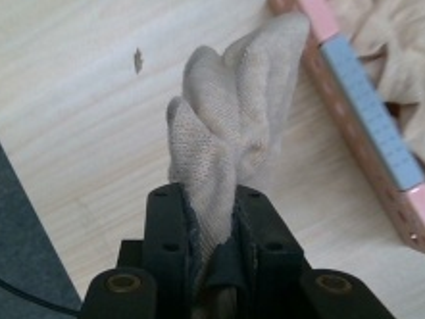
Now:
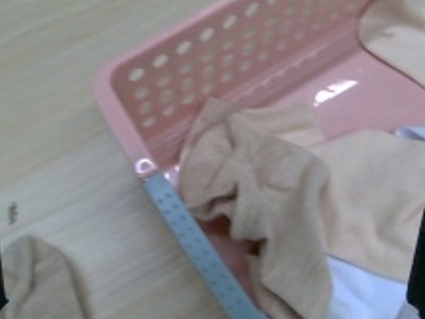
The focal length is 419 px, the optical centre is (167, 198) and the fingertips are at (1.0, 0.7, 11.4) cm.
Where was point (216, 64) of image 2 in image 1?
out of view
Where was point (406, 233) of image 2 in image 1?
out of view
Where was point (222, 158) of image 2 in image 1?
[361, 13]
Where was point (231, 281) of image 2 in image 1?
[398, 142]
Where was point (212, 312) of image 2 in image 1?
[330, 163]
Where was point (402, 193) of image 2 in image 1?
out of view
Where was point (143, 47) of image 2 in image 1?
out of view
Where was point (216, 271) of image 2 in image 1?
[387, 134]
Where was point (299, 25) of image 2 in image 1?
out of view
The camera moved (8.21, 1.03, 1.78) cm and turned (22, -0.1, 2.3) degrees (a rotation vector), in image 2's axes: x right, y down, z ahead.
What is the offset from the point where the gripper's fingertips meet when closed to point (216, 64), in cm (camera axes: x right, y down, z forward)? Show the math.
In image 1: out of view, so can't triangulate
Depth ≈ 25.6 cm
Right of the camera = (x - centre x) · depth / focal length = (216 - 167) · 25.6 / 419 = 3.0 cm
Down from the camera = (y - centre y) · depth / focal length = (64 - 198) · 25.6 / 419 = -8.2 cm
Offset = (right, down, depth) - fingertips = (3.0, -8.2, 25.6) - (1.0, 0.7, 11.4) = (2.0, -8.9, 14.2) cm
Would closing now pinch that exact spot? no
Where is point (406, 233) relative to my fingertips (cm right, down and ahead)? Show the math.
In image 1: out of view, so can't triangulate
Depth ≈ 22.6 cm
Right of the camera = (x - centre x) · depth / focal length = (406 - 167) · 22.6 / 419 = 12.9 cm
Down from the camera = (y - centre y) · depth / focal length = (233 - 198) · 22.6 / 419 = 1.9 cm
Offset = (right, down, depth) - fingertips = (12.9, 1.9, 22.6) - (1.0, 0.7, 11.4) = (11.9, 1.2, 11.2) cm
Would closing now pinch that exact spot? no
